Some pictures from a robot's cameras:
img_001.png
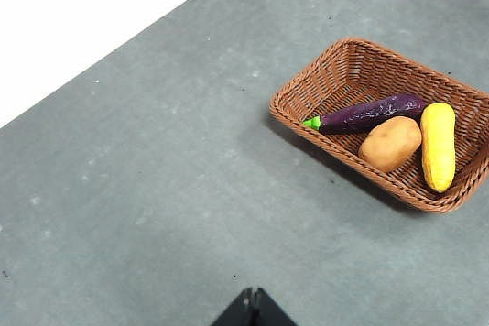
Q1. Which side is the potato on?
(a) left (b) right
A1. b

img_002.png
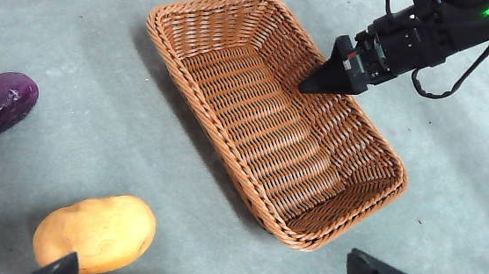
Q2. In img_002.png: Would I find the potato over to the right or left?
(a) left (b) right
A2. a

